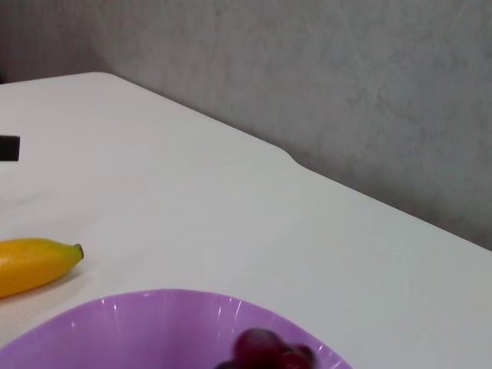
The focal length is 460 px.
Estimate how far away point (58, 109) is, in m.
0.682
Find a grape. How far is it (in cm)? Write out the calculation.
Location: (258, 347)
Edges: (234, 348), (284, 348)
Size in the image = 284 - 234 = 50 px
True size ≈ 3.0 cm
Distance = focal length * true size / size in the image = 460 * 3.0 / 50 = 27.6 cm
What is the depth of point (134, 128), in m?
0.662
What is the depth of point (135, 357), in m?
0.264
